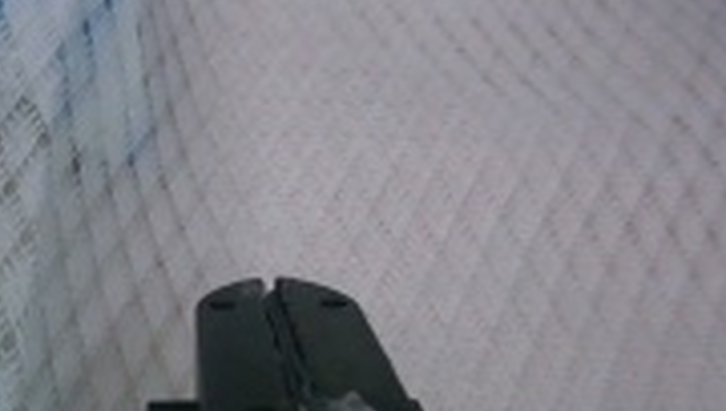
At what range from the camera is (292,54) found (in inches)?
6.30

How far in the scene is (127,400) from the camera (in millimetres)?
120

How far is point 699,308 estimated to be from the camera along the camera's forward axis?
153 millimetres

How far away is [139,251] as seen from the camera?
0.434 ft

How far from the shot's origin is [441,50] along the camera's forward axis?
169 mm

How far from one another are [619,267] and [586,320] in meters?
0.012

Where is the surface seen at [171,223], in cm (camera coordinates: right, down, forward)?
(-3.0, 0.3, 13.6)

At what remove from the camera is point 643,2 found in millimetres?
187

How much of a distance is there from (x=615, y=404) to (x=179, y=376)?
0.067 m

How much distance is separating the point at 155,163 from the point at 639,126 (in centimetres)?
8.7

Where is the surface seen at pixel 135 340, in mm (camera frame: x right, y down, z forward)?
(-34, 20, 125)

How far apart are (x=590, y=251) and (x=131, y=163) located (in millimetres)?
77

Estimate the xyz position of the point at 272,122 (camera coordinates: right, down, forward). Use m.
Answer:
(-0.016, -0.014, 0.151)

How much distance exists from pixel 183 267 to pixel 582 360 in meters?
0.064

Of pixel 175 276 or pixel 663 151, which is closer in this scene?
pixel 175 276

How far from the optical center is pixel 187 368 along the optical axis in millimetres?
124

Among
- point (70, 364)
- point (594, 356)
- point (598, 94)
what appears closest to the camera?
point (70, 364)

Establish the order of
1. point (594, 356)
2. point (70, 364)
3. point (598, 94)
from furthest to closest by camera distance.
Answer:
point (598, 94) → point (594, 356) → point (70, 364)

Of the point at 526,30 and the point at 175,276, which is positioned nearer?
the point at 175,276

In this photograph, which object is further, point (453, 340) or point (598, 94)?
point (598, 94)

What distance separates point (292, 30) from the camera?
163mm

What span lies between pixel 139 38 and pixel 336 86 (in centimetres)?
3.6

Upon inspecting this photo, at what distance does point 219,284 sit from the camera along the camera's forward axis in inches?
5.23
